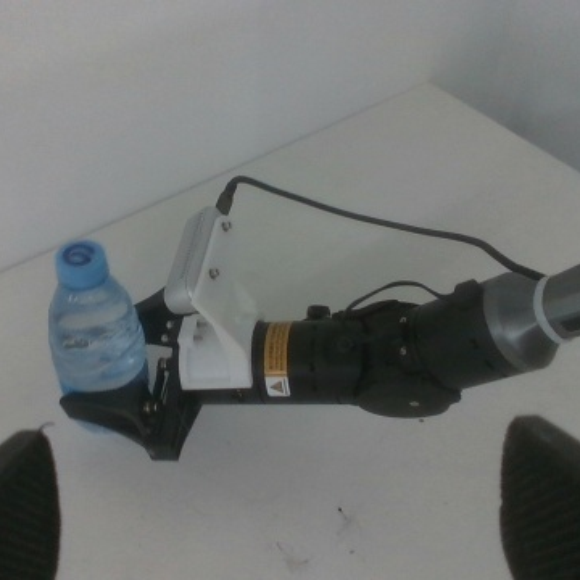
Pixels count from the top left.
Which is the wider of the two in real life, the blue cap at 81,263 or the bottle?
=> The bottle
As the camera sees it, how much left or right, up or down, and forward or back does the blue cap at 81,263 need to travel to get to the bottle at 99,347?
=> Right by 0.8 centimeters; down by 5.2 centimeters; forward by 1.4 centimeters
